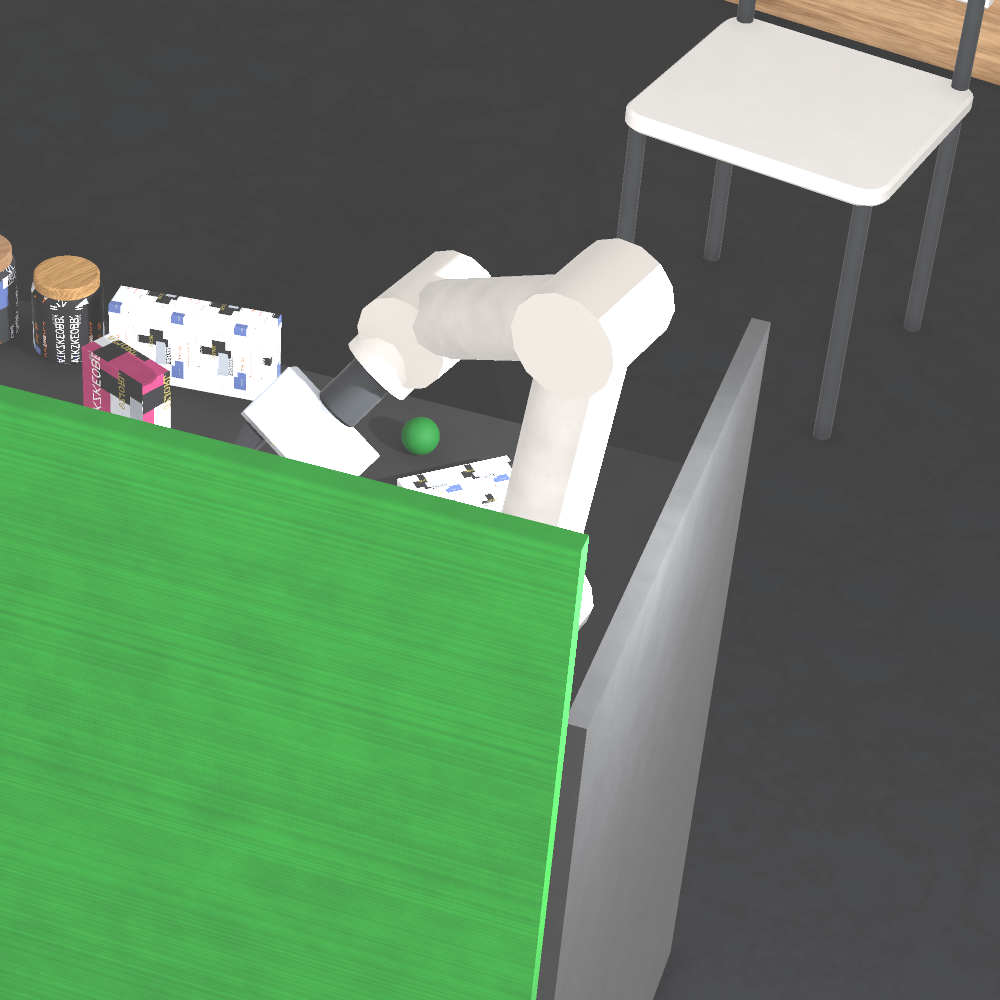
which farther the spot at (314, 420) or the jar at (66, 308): jar at (66, 308)
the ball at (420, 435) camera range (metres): 2.69
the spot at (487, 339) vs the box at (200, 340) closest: spot at (487, 339)
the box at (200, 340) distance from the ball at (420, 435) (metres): 0.26
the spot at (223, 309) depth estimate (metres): 2.74
